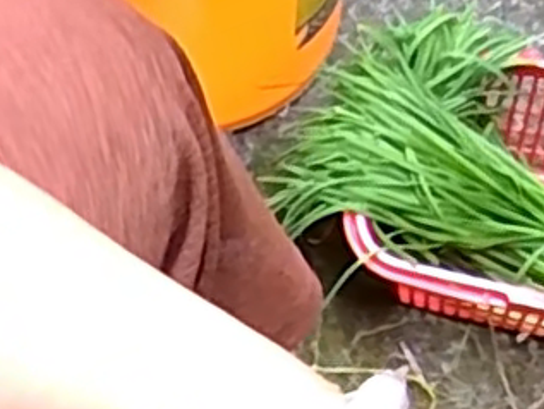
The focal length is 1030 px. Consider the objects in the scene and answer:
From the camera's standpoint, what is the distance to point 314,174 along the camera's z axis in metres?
0.703

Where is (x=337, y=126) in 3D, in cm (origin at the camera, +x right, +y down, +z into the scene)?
(4.5, -5.4, 71.8)

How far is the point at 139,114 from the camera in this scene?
12.95 inches

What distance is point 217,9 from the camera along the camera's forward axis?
701 millimetres

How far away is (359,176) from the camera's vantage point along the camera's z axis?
0.690 metres

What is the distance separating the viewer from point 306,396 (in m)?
0.231

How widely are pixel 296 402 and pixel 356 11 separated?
72.2cm

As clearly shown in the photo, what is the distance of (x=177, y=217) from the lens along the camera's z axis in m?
0.378

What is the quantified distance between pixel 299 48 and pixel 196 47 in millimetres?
100

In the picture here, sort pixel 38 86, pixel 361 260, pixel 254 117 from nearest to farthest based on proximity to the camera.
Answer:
pixel 38 86, pixel 361 260, pixel 254 117

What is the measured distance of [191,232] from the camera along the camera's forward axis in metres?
0.376

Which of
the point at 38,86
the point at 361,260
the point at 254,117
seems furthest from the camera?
the point at 254,117

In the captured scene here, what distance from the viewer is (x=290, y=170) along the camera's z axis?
71.4 cm

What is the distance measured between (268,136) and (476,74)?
7.85 inches

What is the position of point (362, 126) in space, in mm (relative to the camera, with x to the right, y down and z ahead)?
(62, -54, 709)

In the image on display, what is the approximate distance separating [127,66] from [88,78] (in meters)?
0.015

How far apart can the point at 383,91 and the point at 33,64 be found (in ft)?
1.409

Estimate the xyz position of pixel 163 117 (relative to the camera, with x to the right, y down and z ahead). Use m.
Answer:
(-0.035, -0.028, 0.337)

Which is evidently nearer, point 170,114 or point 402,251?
point 170,114

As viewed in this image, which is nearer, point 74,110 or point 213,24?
point 74,110

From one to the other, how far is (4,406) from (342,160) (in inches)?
18.77

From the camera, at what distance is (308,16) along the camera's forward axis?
0.772 meters

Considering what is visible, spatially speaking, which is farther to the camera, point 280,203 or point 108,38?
point 280,203
